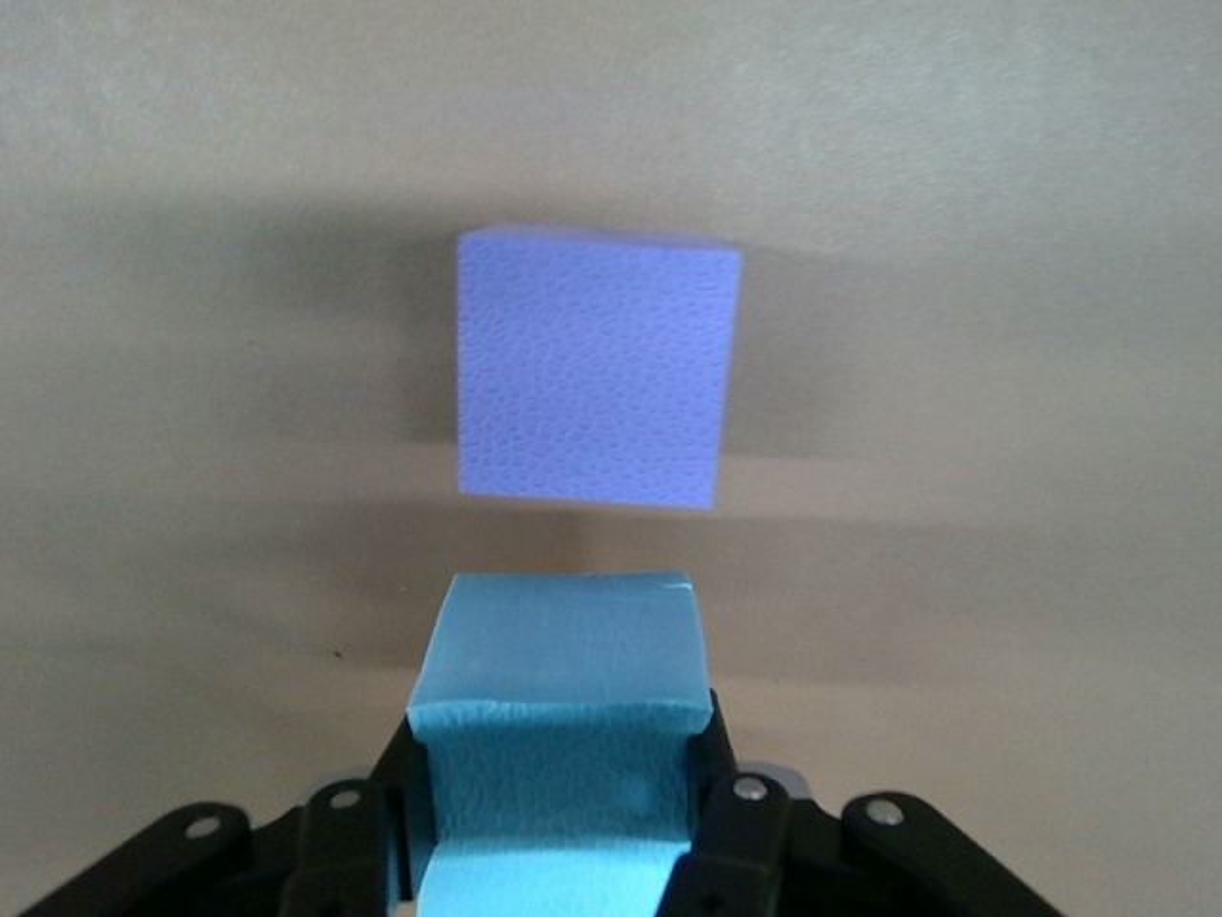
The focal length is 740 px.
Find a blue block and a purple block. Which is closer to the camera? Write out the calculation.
Blue block: at (560, 726), depth ≈ 13.5 cm
Purple block: at (600, 365), depth ≈ 16.1 cm
Compare the depths: 13.5 < 16.1
Closer: blue block
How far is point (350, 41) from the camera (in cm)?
19.4
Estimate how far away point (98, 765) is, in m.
0.286
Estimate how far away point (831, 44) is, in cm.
19.1
